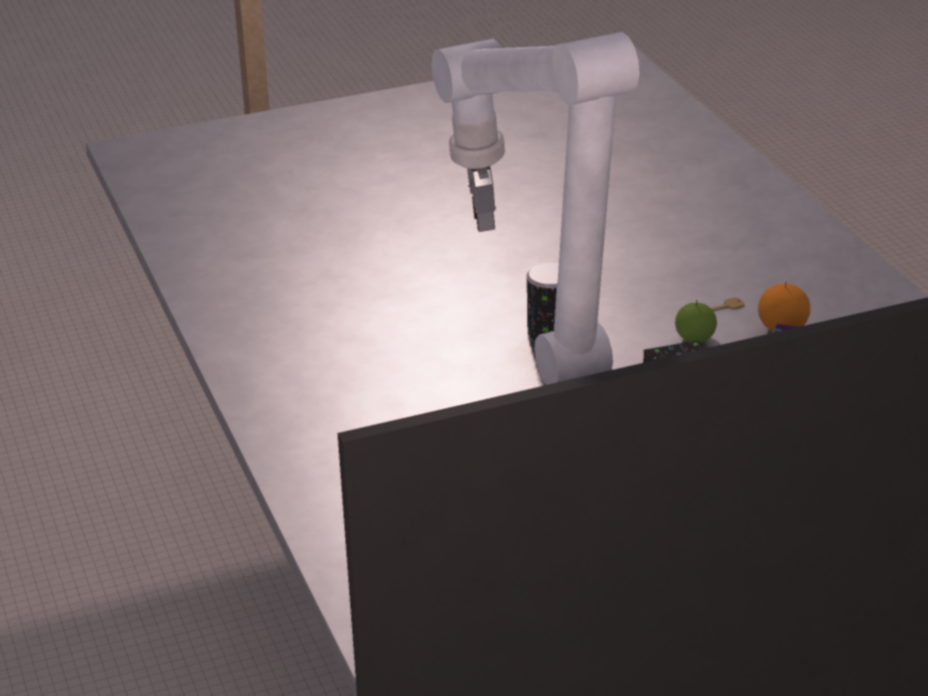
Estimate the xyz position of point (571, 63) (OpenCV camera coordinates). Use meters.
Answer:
(0.131, -0.345, 2.401)

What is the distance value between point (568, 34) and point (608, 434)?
4.175 metres

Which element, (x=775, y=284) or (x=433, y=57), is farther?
(x=775, y=284)

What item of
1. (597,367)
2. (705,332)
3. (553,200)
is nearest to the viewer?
(597,367)

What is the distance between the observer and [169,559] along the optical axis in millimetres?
4023

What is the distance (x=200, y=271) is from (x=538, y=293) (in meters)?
0.619

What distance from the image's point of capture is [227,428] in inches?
113.45

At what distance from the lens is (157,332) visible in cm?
479.3

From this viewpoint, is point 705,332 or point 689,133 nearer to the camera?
point 705,332

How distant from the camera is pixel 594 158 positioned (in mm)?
2490

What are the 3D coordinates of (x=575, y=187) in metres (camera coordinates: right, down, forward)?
(0.142, -0.205, 2.521)

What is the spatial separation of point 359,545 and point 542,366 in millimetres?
590

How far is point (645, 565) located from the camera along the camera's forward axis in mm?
2391

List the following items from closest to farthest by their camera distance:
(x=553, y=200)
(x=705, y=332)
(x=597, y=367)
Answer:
(x=597, y=367) → (x=705, y=332) → (x=553, y=200)

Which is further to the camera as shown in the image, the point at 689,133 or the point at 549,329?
the point at 689,133

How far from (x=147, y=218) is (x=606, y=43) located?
126.6cm

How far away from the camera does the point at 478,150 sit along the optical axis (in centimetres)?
281.3

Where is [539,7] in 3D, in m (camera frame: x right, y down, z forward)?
(0.249, -1.117, 6.497)

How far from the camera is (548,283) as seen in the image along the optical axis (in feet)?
9.808

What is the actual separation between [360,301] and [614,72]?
0.884 metres

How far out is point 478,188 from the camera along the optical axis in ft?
9.324

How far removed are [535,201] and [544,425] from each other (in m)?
1.276

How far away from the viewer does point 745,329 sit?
10.081 ft
